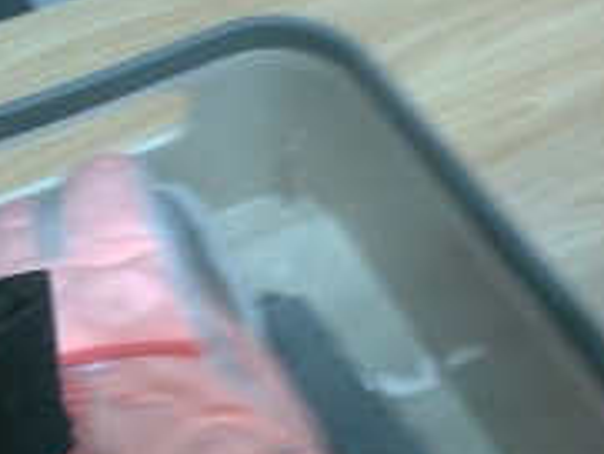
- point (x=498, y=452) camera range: 24 centimetres
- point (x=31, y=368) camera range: 8 centimetres
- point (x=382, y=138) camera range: 24 centimetres
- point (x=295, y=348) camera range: 25 centimetres
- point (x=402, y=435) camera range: 23 centimetres
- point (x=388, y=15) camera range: 40 centimetres
